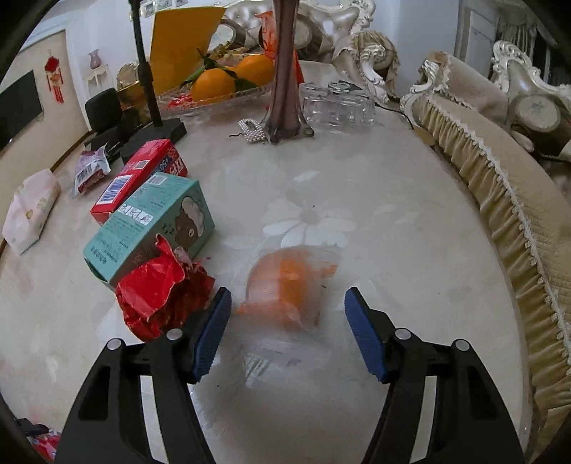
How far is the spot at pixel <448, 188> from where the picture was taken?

about 20.2 centimeters

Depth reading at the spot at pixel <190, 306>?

about 10.1 centimeters

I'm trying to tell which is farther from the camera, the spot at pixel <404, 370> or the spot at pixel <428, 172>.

the spot at pixel <428, 172>

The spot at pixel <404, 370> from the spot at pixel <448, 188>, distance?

about 23.1 centimeters

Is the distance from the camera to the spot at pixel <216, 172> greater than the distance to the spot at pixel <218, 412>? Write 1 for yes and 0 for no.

1

